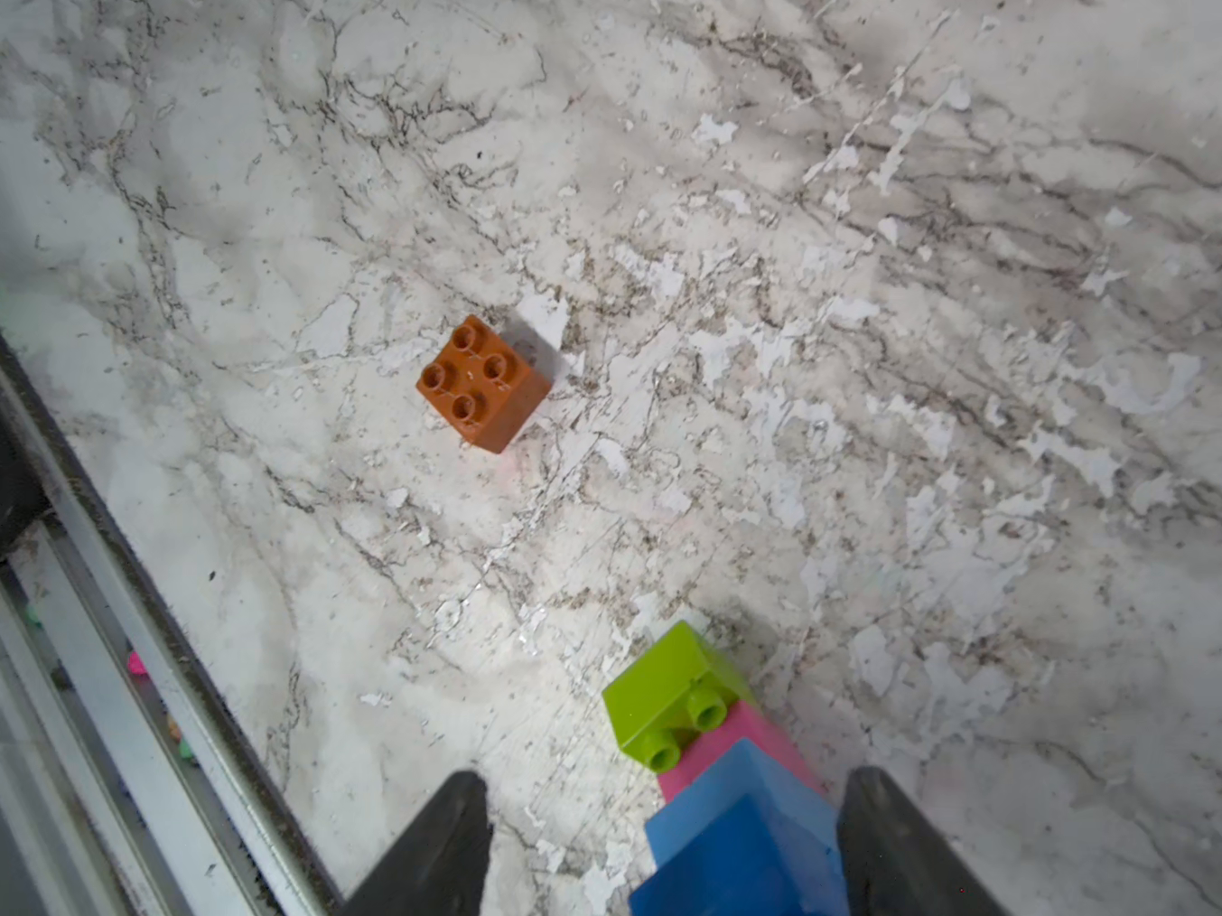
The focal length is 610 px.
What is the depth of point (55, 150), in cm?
30.9
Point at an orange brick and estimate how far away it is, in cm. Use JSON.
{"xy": [485, 382], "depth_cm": 20.6}
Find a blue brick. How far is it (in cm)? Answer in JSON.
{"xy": [744, 874], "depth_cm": 11.0}
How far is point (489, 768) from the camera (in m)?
0.204
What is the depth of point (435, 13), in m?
0.263
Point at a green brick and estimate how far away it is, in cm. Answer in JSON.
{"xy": [673, 677], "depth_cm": 16.2}
